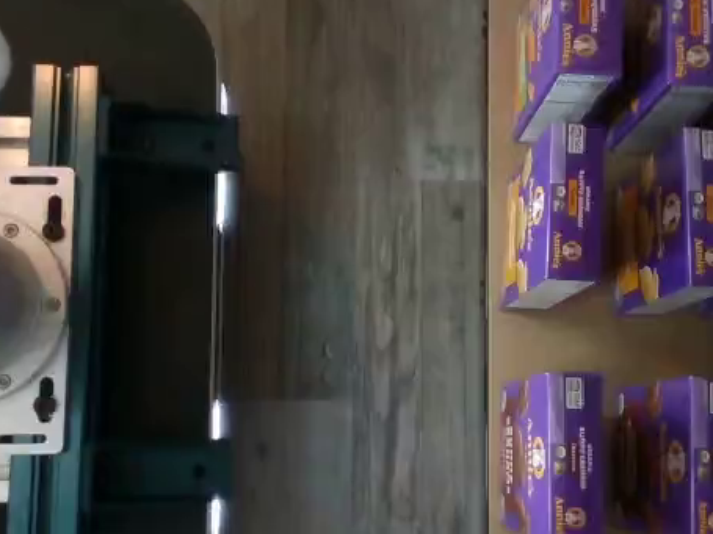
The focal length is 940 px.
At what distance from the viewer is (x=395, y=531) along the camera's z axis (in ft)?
3.242

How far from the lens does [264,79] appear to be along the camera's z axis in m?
1.080

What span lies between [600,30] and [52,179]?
1.533 feet

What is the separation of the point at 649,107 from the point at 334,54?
38.2cm

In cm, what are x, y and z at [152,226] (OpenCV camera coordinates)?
(-15.0, -3.0, 70.3)

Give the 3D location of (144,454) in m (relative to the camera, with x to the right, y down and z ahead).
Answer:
(-0.144, 0.128, 0.649)

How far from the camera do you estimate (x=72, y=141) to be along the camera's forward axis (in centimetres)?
65.8

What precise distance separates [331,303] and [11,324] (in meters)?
0.483

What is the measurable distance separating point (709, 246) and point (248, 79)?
0.550 m

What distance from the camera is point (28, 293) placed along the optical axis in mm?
608

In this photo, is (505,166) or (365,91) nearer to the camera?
(505,166)

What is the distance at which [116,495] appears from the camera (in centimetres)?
64.0

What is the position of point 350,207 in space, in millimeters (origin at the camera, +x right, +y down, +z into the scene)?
(-7, -66, 1053)

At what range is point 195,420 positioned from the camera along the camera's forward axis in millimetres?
680

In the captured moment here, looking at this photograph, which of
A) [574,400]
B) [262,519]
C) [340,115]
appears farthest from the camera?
[340,115]

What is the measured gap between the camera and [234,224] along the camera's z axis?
104.2cm

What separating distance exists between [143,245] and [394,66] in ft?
1.589

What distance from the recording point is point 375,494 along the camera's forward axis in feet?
3.263

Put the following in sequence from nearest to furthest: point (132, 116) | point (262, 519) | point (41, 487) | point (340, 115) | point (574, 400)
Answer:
point (41, 487)
point (132, 116)
point (574, 400)
point (262, 519)
point (340, 115)

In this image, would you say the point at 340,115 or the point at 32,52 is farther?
the point at 340,115

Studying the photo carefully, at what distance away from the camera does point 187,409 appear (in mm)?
681

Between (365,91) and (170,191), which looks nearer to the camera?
(170,191)

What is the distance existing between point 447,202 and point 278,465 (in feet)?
1.122
